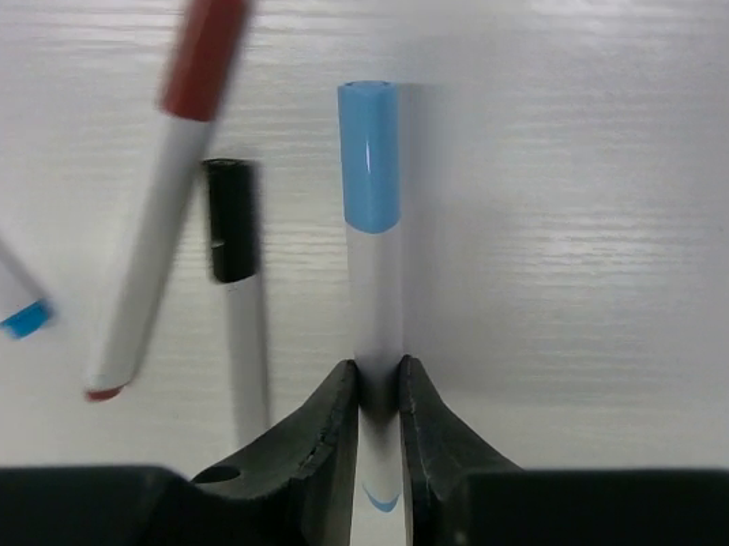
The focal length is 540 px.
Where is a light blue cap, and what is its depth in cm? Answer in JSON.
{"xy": [367, 104], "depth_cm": 10.3}
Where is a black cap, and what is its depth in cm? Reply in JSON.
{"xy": [235, 240], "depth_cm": 14.0}
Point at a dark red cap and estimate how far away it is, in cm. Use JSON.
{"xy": [220, 6], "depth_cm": 12.0}
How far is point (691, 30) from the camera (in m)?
0.12
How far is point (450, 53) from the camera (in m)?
0.12
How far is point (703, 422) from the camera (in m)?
0.16
